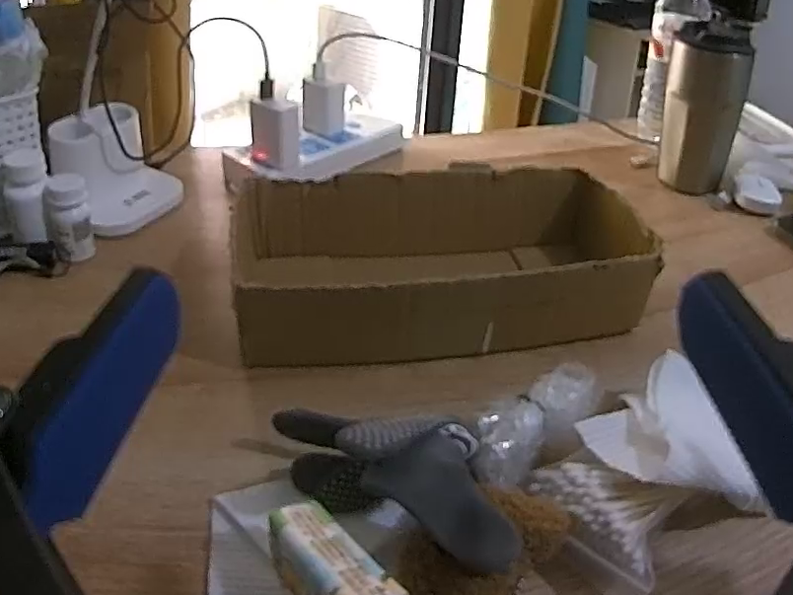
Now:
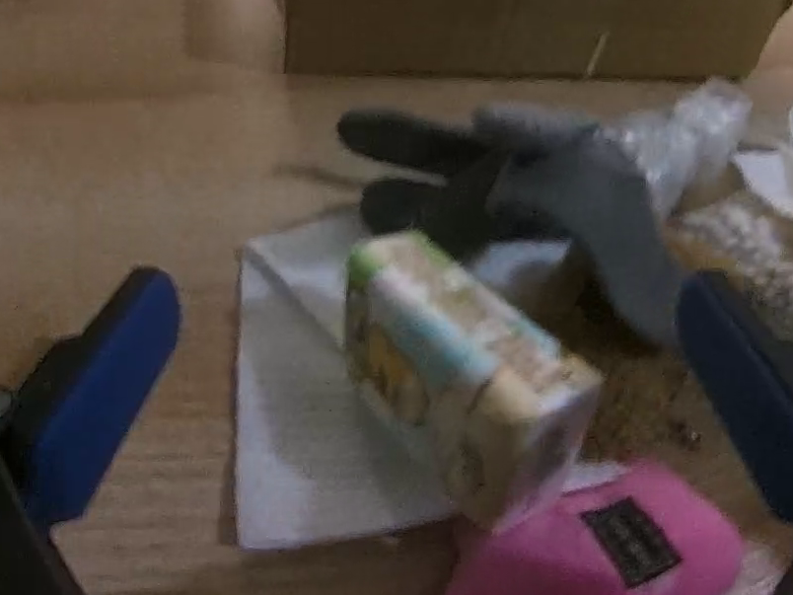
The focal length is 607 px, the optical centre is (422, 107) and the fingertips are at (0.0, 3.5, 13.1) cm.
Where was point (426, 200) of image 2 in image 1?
[333, 473]
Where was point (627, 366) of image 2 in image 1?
[464, 583]
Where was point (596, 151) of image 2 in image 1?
[432, 448]
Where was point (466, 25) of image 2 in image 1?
[376, 330]
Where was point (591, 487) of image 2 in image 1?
out of view
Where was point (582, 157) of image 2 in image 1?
[417, 456]
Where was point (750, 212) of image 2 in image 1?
[586, 465]
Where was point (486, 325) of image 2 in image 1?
[342, 560]
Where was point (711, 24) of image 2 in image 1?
[588, 299]
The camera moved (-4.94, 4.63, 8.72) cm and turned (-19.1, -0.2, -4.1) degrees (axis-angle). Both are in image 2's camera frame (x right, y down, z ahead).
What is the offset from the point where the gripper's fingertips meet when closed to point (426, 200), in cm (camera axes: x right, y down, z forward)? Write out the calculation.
Same point in image 1: (333, 473)
Lens distortion: too large to triangulate
Depth by eye ≈ 20.0 cm
Right of the camera = (x - centre x) * depth / focal length = (426 - 422) * 20.0 / 607 = 0.1 cm
Down from the camera = (y - centre y) * depth / focal length = (200 - 107) * 20.0 / 607 = 3.1 cm
From the fingertips = (right, down, depth) - fingertips = (0.1, 3.1, 20.0) - (0.0, 3.5, 13.1) = (0.1, -0.4, 6.9) cm
Between the fingers? no
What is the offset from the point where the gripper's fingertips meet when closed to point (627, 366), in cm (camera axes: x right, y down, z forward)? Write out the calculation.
Same point in image 1: (464, 583)
Lens distortion: too large to triangulate
Depth by eye ≈ 14.9 cm
Right of the camera ≈ 5.6 cm
Down from the camera ≈ 7.1 cm
From the fingertips = (right, down, depth) - fingertips = (5.6, 7.1, 14.9) - (0.0, 3.5, 13.1) = (5.6, 3.6, 1.8) cm
Between the fingers? no
